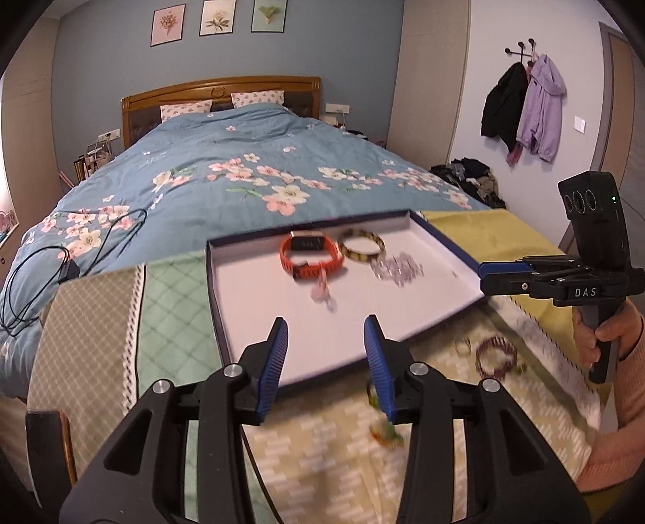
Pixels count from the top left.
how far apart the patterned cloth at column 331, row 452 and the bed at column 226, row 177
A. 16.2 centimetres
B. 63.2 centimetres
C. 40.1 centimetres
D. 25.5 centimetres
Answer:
B
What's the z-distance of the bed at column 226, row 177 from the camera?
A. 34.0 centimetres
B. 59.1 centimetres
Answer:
B
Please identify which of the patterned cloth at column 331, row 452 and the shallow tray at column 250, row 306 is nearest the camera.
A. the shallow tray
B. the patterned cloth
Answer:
B
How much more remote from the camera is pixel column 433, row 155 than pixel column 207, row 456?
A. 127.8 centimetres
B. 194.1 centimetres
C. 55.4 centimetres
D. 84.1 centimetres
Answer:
B
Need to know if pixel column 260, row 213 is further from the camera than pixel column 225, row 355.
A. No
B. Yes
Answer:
B
